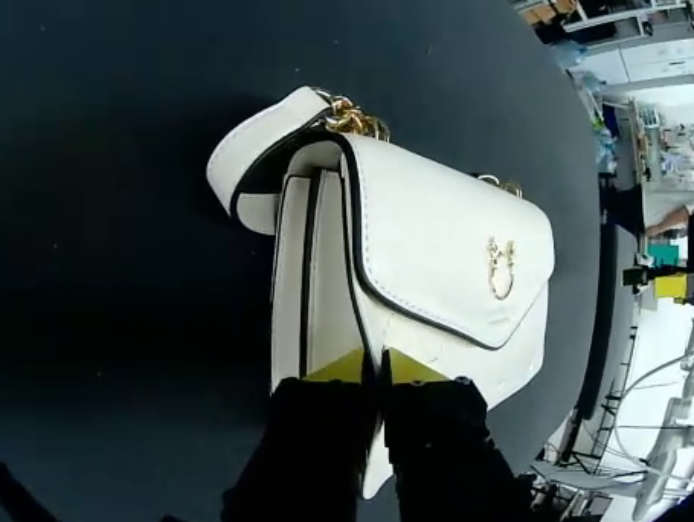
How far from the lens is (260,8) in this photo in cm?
13.1

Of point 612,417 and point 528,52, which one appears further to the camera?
point 612,417

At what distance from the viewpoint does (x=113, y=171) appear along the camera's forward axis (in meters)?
0.104

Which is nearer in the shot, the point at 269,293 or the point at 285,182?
the point at 285,182

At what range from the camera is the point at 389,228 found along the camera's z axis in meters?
0.111

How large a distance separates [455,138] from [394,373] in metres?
0.195

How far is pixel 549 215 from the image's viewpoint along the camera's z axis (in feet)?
1.135

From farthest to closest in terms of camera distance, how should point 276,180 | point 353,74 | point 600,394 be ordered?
point 600,394, point 353,74, point 276,180

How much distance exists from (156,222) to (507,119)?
31.9 centimetres

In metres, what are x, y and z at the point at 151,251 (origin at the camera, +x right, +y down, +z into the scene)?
(-0.082, -0.003, 0.117)

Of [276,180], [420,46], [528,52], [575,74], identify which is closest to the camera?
[276,180]

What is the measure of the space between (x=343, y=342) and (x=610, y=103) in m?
5.116

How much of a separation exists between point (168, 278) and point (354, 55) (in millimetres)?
161

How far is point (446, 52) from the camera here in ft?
0.722

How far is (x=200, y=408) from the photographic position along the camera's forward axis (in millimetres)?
129

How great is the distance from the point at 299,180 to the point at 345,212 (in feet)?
0.096

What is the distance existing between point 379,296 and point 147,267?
0.095m

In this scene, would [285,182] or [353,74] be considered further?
[353,74]

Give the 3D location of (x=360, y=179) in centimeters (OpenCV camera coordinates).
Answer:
(0.4, -2.8, 10.7)

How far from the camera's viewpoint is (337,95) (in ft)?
0.540

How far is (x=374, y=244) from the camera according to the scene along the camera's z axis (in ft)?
0.350

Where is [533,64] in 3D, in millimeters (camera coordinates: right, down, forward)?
(260, -276, 339)

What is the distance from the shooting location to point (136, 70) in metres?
0.102
